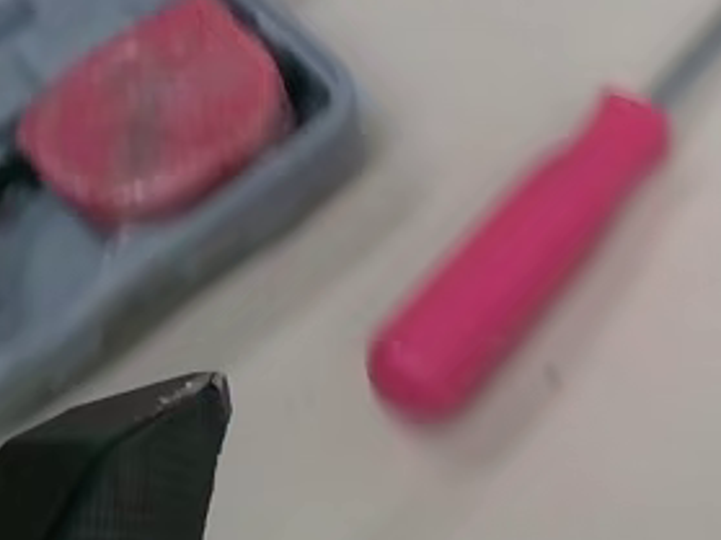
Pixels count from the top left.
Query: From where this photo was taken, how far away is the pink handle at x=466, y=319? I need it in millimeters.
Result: 199 mm
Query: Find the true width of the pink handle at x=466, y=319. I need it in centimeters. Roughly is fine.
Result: 2 cm
